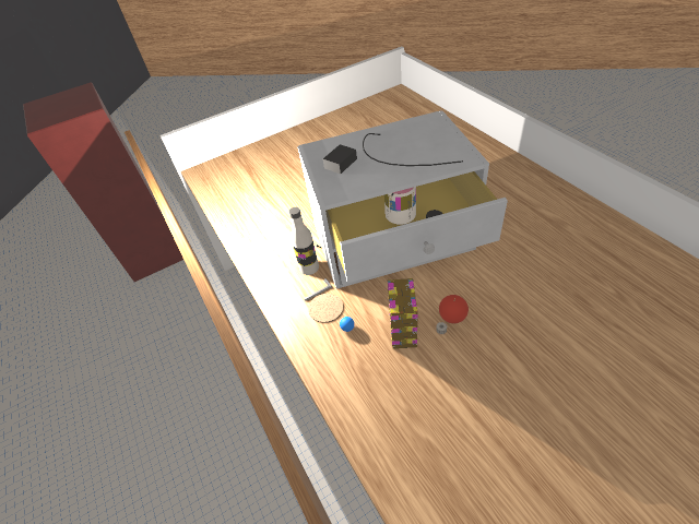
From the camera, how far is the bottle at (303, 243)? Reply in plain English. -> The depth is 123 cm.
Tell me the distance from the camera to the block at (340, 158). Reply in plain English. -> 112 cm from the camera.
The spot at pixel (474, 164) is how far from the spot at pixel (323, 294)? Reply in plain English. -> That's roughly 54 cm.
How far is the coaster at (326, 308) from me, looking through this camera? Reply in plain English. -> It's 123 cm away.
